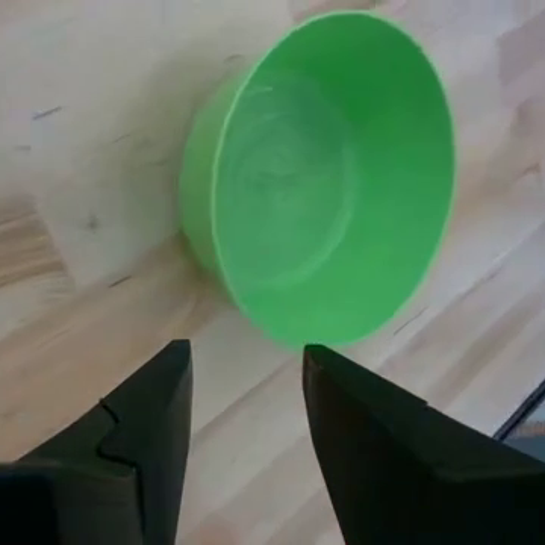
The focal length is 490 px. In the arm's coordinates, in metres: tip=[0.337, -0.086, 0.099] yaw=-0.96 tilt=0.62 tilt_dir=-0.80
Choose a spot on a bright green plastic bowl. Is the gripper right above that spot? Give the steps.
Bright green plastic bowl: pixel (318, 174)
Where the gripper would land: (90, 278)
Offset right in the picture ~ 0.105 m
Offset up in the picture ~ 0.035 m
Picture right, in the arm's axes = (cos(yaw), sin(yaw)) = (cos(-0.96), sin(-0.96)) = (0.574, -0.819)
Picture up, in the arm's axes = (-sin(yaw), cos(yaw)) = (0.819, 0.574)
Move = offset right * picture right + offset up * picture up = 0.105 * (0.574, -0.819) + 0.035 * (0.819, 0.574) = (0.089, -0.066) m
Goal = tip + move = (0.337, -0.086) + (0.089, -0.066) = (0.426, -0.152) m
Length of the move = sqrt(0.089**2 + (-0.066)**2) = 0.111 m
Lined up (within 0.02 m)? 0.111 >= 0.02, so no
